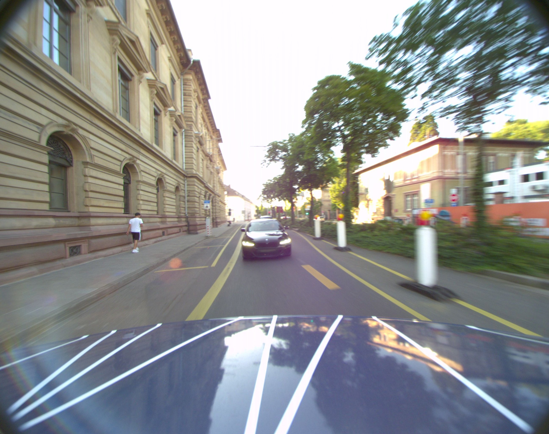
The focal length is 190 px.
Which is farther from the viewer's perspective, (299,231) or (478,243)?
(299,231)

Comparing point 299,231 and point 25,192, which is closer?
point 25,192

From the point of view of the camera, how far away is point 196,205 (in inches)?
737

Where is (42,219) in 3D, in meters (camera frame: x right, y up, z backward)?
(-6.42, 0.00, -5.32)

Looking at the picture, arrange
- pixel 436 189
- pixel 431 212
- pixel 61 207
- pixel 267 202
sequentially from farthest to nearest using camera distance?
1. pixel 267 202
2. pixel 436 189
3. pixel 431 212
4. pixel 61 207

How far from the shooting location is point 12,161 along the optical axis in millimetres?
4712

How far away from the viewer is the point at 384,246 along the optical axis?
742cm

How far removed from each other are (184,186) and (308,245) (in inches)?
539

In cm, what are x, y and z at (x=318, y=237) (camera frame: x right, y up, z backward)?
(262, -113, -1187)

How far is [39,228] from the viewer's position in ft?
17.3

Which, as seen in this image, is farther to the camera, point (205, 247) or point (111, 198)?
point (205, 247)

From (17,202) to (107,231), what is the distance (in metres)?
3.15

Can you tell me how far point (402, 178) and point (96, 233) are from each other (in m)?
34.0

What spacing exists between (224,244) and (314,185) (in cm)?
957

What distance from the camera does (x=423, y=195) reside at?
2539 centimetres

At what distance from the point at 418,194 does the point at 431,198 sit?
6.66 ft

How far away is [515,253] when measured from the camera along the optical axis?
440 cm

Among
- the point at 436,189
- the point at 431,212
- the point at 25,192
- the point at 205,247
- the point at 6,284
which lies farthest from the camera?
the point at 436,189

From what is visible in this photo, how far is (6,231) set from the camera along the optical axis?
14.8ft

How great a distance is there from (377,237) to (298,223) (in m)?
15.4

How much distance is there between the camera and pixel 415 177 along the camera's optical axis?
88.2ft

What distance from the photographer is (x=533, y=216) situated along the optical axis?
35.1 feet

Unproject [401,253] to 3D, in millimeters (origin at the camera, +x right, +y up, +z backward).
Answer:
(4241, -1171, -6488)
